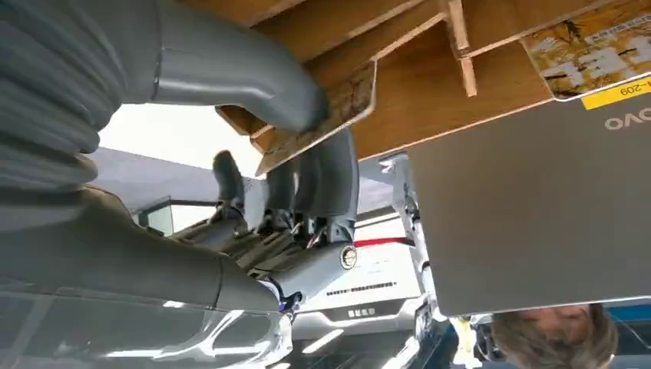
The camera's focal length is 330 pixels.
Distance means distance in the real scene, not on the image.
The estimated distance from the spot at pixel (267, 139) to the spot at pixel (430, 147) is 19 cm.
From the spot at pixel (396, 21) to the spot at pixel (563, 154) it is 21 cm.
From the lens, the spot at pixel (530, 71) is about 14 cm away.
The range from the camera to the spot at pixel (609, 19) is 11 cm.
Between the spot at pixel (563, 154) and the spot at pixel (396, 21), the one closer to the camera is the spot at pixel (396, 21).
